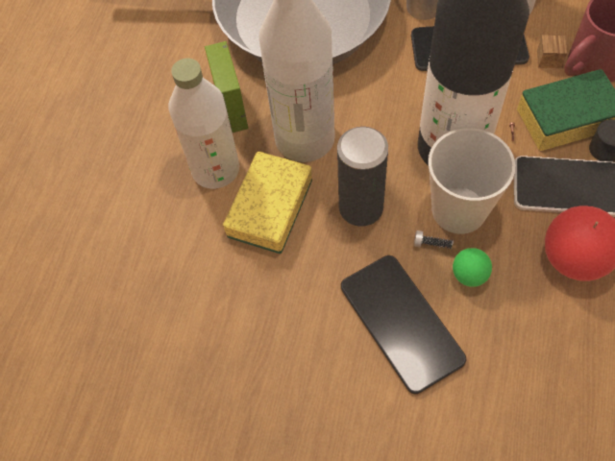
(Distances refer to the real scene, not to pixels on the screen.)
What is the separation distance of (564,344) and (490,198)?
0.180 meters

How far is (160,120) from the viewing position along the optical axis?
95.8 cm

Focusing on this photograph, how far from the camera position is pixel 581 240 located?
0.768 metres

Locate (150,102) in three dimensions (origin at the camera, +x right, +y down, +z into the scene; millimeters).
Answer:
(-207, -169, 972)

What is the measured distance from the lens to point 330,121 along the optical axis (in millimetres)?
873

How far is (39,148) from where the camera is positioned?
947 mm

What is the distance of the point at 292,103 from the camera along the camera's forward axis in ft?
2.665

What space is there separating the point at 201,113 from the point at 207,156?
70 mm

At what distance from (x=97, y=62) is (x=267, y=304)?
1.422ft

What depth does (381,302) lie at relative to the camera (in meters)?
0.816

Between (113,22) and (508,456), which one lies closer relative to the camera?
(508,456)

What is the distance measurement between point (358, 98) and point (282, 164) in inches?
6.11

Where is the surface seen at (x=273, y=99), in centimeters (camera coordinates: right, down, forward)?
(-3.8, -14.7, 82.7)

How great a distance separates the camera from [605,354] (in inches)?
30.88

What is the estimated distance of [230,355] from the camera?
0.805 m

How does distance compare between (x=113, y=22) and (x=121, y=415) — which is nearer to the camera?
(x=121, y=415)

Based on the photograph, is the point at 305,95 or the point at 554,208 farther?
the point at 554,208
